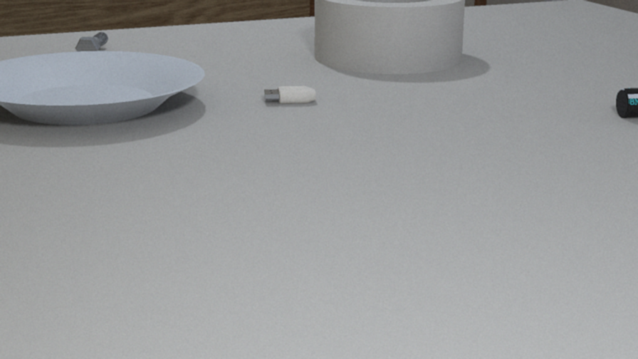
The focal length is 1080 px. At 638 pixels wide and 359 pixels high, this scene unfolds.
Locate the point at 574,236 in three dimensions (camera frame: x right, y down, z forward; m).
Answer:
(0.112, 0.025, 0.471)

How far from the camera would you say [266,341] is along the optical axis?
374 mm

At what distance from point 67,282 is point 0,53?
453 mm

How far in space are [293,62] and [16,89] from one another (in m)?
0.21

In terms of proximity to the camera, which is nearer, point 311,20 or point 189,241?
point 189,241

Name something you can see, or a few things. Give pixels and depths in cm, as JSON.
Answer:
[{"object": "plate", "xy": [92, 85], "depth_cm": 71.2}, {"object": "plug", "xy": [290, 95], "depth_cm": 68.2}, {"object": "bolt", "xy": [92, 43], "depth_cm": 80.7}]

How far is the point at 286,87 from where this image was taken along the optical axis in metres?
0.69

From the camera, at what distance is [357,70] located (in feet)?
2.55

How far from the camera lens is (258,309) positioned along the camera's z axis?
15.67 inches

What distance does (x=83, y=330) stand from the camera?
0.38 meters

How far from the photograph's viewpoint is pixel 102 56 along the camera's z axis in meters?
0.74

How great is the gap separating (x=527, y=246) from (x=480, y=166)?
0.11m

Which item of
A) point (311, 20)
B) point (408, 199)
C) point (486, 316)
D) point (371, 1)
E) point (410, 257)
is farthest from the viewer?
point (311, 20)

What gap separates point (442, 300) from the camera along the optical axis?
407 millimetres

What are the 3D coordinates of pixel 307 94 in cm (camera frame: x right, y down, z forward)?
(-0.7, -5.4, 68.4)

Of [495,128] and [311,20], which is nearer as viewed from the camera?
[495,128]

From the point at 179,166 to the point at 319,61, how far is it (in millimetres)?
266

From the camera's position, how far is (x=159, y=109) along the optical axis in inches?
26.45
